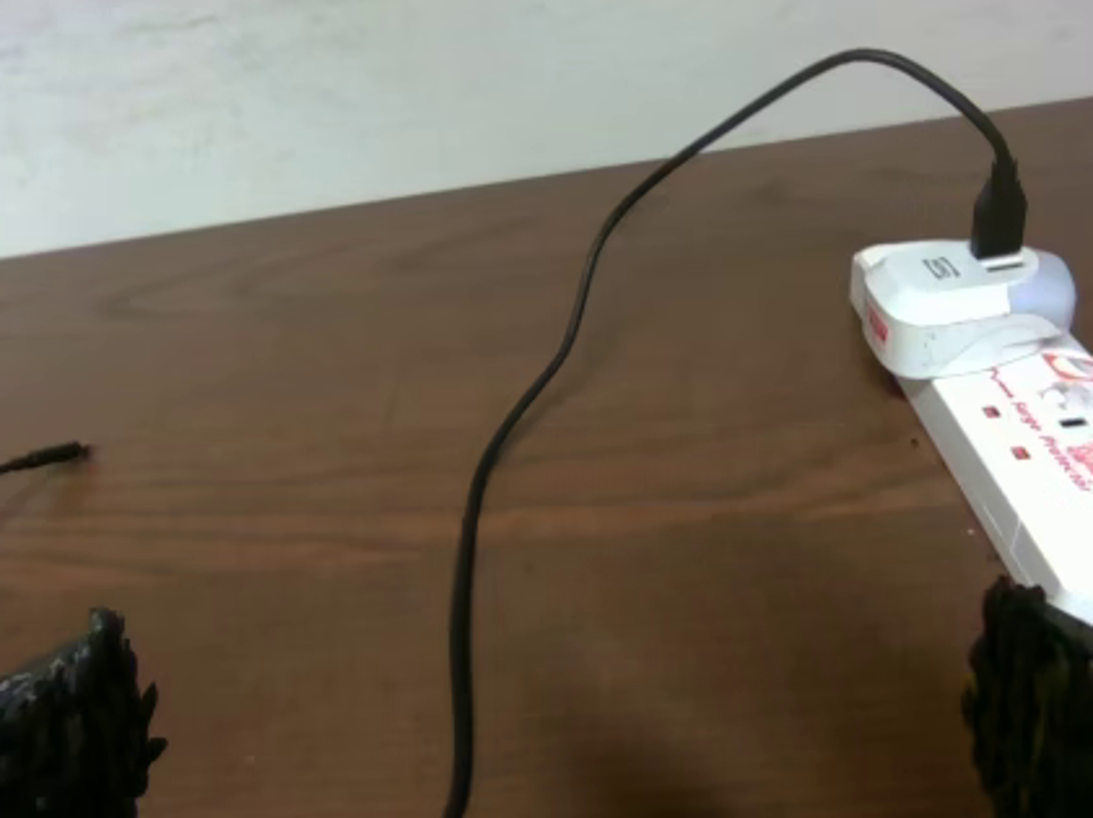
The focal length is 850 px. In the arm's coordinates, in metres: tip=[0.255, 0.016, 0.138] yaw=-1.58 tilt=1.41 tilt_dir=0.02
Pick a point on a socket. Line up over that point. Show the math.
Socket: at (1089, 466)
Where the gripper would land: below the picture
Error right in the picture: about 0.158 m
Error up in the picture: about 0.150 m
Picture right, in the arm's axes = (cos(yaw), sin(yaw)) = (cos(-1.58), sin(-1.58)) = (-0.009, -1.000)
Picture up, in the arm's axes = (-sin(yaw), cos(yaw)) = (1.000, -0.009)
Move = error right * picture right + error up * picture up = 0.158 * (-0.009, -1.000) + 0.150 * (1.000, -0.009) = (0.149, -0.159) m
Goal = tip + move = (0.255, 0.016) + (0.149, -0.159) = (0.404, -0.143) m
Length of the move = sqrt(0.149^2 + (-0.159)^2) = 0.218 m
Lined up already (within 0.02 m)? 0.218 >= 0.02, so no
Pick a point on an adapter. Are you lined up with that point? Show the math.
Adapter: at (956, 294)
Where the gripper would land: below the picture
Error right in the picture: about 0.137 m
Error up in the picture: about 0.212 m
Picture right, in the arm's axes = (cos(yaw), sin(yaw)) = (cos(-1.58), sin(-1.58)) = (-0.009, -1.000)
Picture up, in the arm's axes = (-sin(yaw), cos(yaw)) = (1.000, -0.009)
Move = error right * picture right + error up * picture up = 0.137 * (-0.009, -1.000) + 0.212 * (1.000, -0.009) = (0.211, -0.139) m
Goal = tip + move = (0.255, 0.016) + (0.211, -0.139) = (0.466, -0.123) m
Length of the move = sqrt(0.211^2 + (-0.139)^2) = 0.253 m
Lined up (within 0.02 m)? 0.253 >= 0.02, so no
